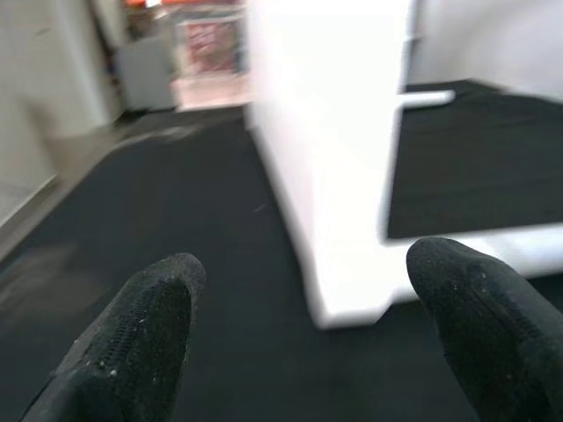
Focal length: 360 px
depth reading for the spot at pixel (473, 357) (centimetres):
7.3
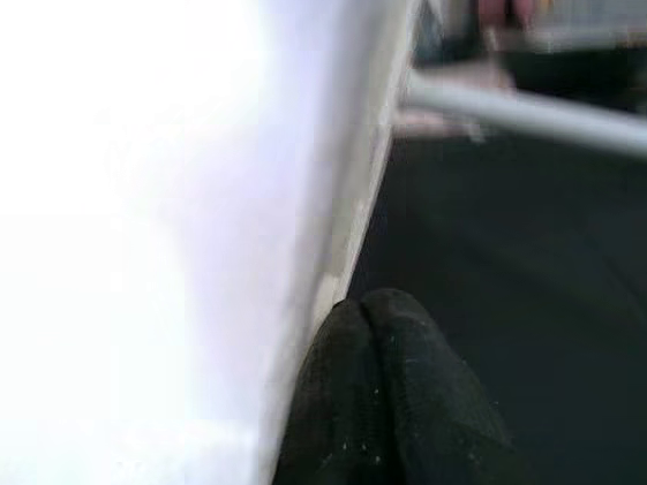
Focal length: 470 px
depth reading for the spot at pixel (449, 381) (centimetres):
6.5
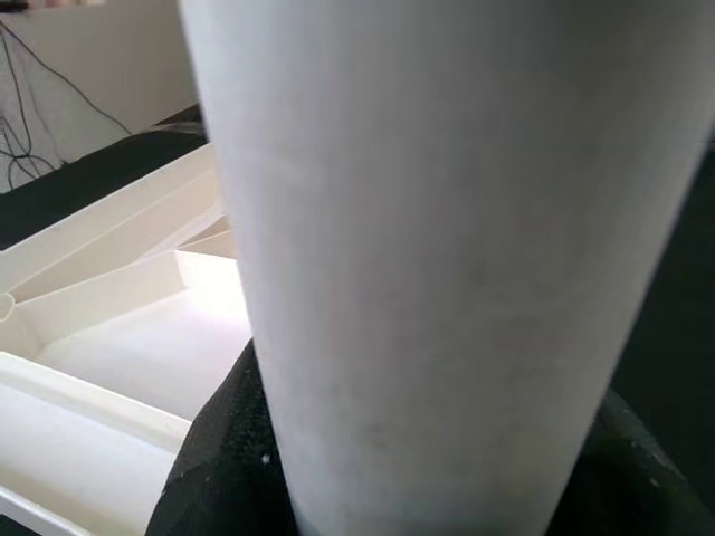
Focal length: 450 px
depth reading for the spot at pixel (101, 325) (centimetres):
27.3
